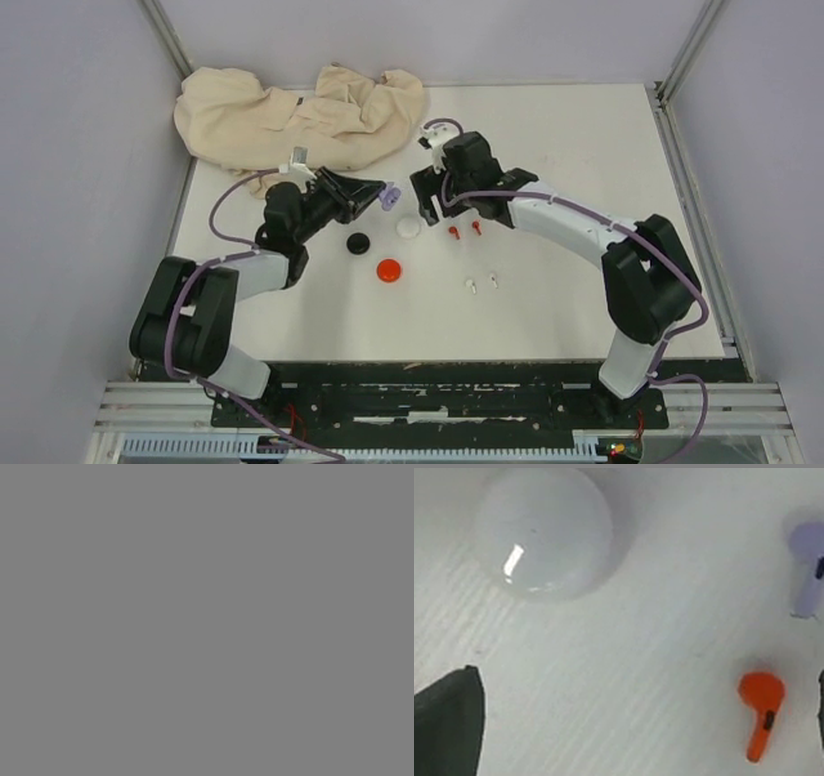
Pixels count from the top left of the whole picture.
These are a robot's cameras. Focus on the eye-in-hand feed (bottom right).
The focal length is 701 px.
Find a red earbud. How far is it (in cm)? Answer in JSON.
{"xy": [760, 709], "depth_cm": 24.1}
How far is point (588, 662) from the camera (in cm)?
25.6
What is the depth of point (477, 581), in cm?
25.7
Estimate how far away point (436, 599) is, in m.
0.259
